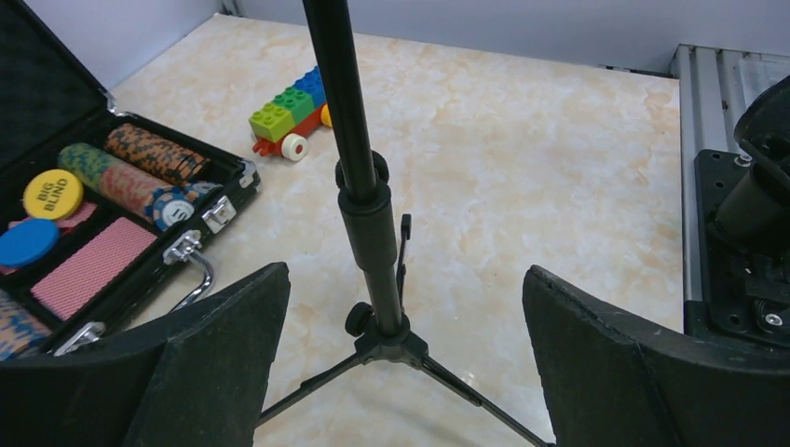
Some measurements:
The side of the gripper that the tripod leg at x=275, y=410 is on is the left.
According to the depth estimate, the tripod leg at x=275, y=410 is twenty-seven centimetres from the camera.
